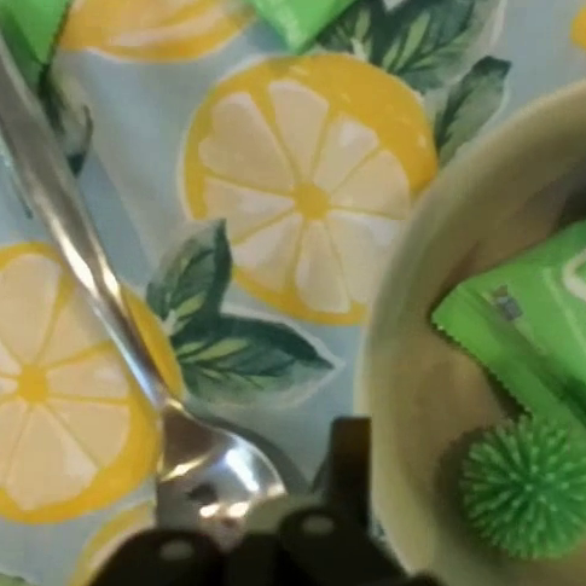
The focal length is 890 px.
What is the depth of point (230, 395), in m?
0.26
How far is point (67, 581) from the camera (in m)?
0.26
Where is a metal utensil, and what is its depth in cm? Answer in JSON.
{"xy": [219, 477], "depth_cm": 24.5}
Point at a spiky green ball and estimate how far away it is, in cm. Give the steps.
Position in the image: (531, 481)
Edge pixels: (479, 438), (580, 539)
Size in the image = sqrt((580 - 479)^2 + (539 - 438)^2) = 143 px
Actual size: about 4.0 cm
Distance from the camera = focal length * actual size / size in the image = 890 * 4.0 / 143 = 24.9 cm
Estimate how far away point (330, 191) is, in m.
0.26
